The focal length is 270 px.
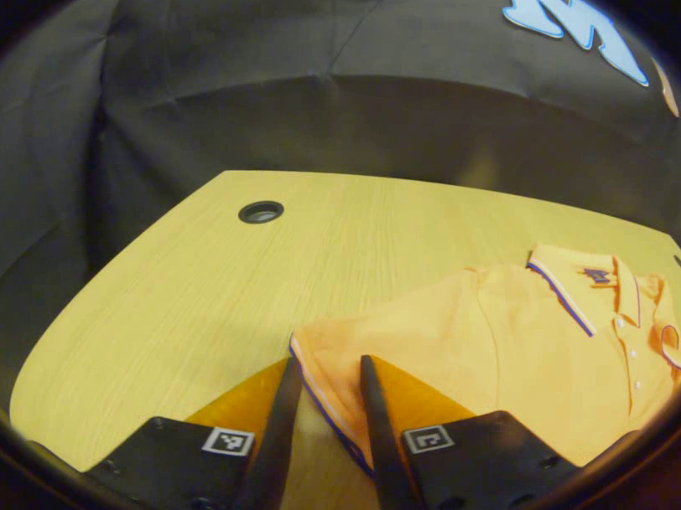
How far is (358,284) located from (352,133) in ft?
1.134

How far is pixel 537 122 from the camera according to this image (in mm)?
318

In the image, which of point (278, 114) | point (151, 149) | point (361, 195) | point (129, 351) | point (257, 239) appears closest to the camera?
point (129, 351)

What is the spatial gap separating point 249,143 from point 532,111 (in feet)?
1.796

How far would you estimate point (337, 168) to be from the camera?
0.480 meters

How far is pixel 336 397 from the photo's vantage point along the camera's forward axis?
12.8cm

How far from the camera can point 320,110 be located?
0.408 m

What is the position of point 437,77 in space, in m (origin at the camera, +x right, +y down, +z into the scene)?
(0.163, -0.324, 0.323)

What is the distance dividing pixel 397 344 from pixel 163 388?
0.517ft

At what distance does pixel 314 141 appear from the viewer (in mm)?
453

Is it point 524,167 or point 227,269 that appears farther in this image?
point 524,167

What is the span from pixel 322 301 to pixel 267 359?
0.208 feet

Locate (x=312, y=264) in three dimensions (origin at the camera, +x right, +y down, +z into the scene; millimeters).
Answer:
(-24, 9, 230)

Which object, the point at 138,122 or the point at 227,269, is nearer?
the point at 227,269

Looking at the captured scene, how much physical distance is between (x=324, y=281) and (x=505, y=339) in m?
0.152

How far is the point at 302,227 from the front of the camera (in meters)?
0.278

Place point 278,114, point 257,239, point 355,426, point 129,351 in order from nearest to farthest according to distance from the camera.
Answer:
1. point 355,426
2. point 129,351
3. point 257,239
4. point 278,114

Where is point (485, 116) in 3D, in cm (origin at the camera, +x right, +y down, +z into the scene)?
(24.8, -25.9, 34.6)

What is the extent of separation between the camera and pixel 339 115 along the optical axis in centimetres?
41.0

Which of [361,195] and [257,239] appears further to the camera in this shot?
[361,195]

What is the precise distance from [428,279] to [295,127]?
39.8cm

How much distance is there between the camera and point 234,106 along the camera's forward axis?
42.7 cm

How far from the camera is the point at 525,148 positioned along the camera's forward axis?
0.358 metres
